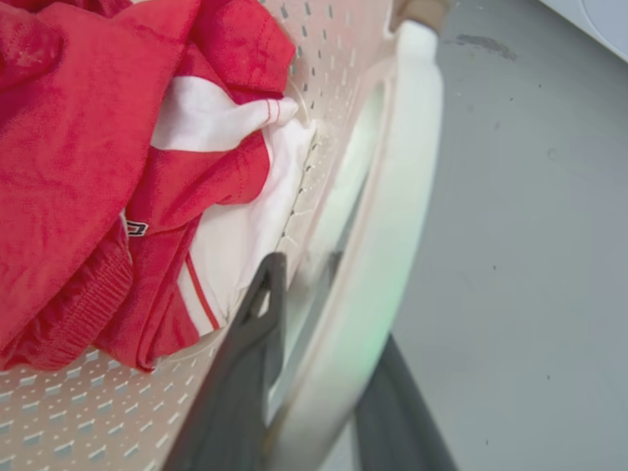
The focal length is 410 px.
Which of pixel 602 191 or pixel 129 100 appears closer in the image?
pixel 129 100

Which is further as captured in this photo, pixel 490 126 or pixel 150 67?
pixel 490 126

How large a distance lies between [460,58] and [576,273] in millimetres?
178

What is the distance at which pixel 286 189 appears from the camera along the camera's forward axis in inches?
8.82

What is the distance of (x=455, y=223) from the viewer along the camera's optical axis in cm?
30.2

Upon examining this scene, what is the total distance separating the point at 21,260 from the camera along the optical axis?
0.176 meters

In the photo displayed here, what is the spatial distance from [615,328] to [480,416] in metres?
0.116

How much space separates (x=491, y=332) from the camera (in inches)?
11.73

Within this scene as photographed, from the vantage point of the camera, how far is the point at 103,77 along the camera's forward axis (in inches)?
7.50

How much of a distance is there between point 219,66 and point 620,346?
1.080 ft

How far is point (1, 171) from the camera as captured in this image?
0.592 ft

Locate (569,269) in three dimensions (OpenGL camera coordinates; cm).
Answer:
(18.3, -2.4, -30.0)

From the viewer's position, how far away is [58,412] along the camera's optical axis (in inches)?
6.95

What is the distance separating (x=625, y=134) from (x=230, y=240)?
0.970 ft

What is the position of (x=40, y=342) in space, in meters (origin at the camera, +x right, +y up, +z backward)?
(-0.126, -0.049, -0.183)

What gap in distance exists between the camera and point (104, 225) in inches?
7.19

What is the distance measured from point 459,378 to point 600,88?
23.7cm

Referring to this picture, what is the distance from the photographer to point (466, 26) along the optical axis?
1.013 ft

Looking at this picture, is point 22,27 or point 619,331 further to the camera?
point 619,331

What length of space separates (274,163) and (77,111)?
0.099 metres

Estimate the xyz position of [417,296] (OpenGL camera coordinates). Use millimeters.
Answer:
(73, -43, -299)
